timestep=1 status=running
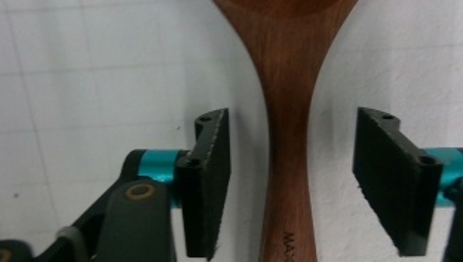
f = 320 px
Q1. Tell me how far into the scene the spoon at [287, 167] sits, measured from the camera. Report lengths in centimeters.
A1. Depth: 9.2 centimeters.

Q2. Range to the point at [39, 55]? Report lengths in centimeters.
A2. That's 11.0 centimeters.

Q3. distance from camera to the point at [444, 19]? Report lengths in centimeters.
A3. About 9.6 centimeters.

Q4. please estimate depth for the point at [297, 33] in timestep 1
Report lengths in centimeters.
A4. Somewhere near 7.6 centimeters.

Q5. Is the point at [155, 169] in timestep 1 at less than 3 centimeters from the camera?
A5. no

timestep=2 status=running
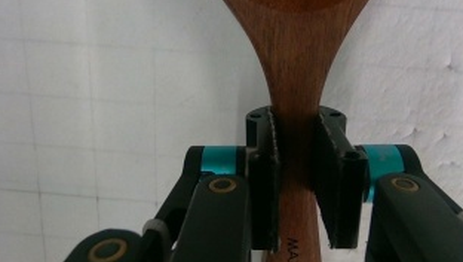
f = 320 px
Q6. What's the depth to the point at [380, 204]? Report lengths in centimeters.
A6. Around 6.2 centimeters.

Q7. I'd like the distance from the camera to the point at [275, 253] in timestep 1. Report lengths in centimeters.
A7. 10.5 centimeters.

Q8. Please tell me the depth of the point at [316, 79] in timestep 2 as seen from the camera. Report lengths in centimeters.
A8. Approximately 8.1 centimeters.

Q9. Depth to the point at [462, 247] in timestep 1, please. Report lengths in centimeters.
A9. 6.1 centimeters or so.

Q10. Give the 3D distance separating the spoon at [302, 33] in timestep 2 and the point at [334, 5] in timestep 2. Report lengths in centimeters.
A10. Best guess: 1.0 centimeters.

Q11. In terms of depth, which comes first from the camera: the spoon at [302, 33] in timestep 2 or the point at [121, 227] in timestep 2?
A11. Looks like the spoon at [302, 33] in timestep 2.

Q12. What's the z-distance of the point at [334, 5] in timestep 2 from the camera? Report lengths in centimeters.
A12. Estimated at 7.4 centimeters.

